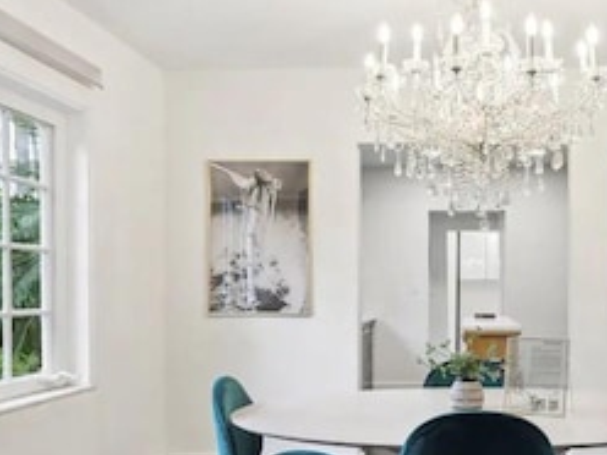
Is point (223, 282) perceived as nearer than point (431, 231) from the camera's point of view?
Yes

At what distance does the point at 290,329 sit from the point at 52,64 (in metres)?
2.00

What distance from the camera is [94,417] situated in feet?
13.6

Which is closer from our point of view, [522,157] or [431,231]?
[522,157]

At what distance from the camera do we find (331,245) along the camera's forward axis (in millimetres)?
4989

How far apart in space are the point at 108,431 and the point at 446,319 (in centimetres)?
495

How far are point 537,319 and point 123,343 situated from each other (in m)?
5.00

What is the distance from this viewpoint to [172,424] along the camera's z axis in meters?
5.06

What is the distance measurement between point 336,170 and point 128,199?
1.20 metres

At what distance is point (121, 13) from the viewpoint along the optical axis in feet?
13.7

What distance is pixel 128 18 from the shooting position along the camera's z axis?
167 inches

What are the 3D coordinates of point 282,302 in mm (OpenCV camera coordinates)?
(-107, 466, 5010)

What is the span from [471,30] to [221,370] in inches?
104

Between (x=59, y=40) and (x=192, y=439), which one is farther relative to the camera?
(x=192, y=439)

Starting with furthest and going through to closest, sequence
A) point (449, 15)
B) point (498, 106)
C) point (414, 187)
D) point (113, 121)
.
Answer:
point (414, 187)
point (113, 121)
point (449, 15)
point (498, 106)

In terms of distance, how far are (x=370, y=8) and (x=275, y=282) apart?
1.87m

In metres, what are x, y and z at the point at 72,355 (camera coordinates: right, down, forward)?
(-1.10, 0.64, 4.19)

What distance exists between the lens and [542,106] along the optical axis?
293 cm

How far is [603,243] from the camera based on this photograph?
463 centimetres

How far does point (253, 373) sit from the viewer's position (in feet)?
16.4

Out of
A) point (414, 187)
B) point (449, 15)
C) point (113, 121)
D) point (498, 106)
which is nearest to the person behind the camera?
point (498, 106)

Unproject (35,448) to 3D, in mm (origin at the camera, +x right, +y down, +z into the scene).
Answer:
(-1106, 950, 3611)

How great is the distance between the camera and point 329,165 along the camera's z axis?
16.5 ft
